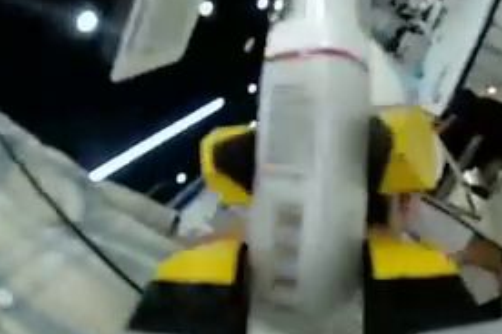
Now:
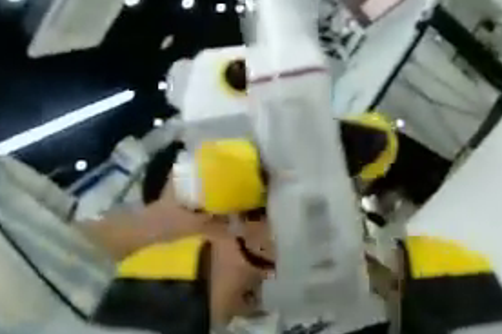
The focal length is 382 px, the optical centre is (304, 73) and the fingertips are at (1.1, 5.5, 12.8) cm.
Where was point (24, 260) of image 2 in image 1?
[125, 281]
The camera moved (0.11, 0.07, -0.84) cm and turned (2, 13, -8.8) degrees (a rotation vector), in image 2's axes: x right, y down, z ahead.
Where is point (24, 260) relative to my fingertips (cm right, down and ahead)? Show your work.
In image 1: (125, 281)
Lens distortion: too large to triangulate
Depth ≈ 16.5 cm
Right of the camera ≈ -17.2 cm
Down from the camera ≈ 11.5 cm
Offset = (right, down, depth) - fingertips = (-17.2, 11.5, 16.5) - (1.1, 5.5, 12.8) = (-18.3, 6.0, 3.7) cm
Between the fingers? no
